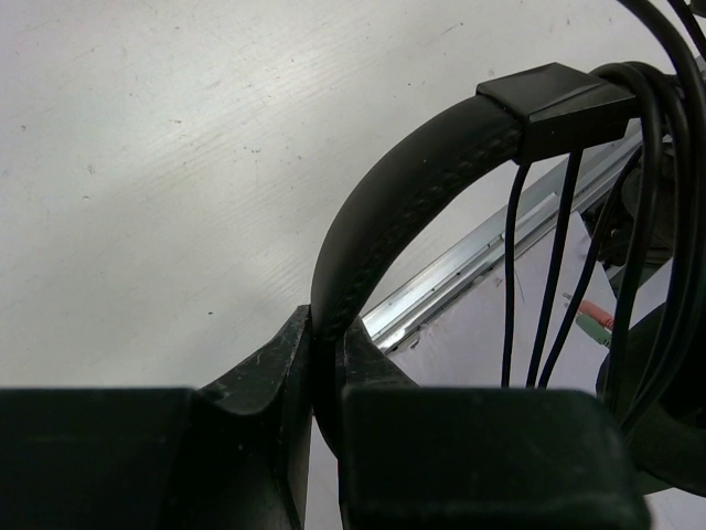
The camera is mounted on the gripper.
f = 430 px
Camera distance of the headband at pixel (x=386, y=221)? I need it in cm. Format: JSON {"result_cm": 9.5}
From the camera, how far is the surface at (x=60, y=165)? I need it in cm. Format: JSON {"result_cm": 28.5}
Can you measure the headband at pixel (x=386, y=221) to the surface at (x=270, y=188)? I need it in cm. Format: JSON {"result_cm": 24.8}
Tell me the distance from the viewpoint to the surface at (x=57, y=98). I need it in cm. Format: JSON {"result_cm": 28.1}
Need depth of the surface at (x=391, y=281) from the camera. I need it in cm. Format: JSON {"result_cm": 36.7}
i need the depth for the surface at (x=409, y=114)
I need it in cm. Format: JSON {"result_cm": 36.0}
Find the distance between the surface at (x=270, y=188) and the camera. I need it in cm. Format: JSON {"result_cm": 32.9}
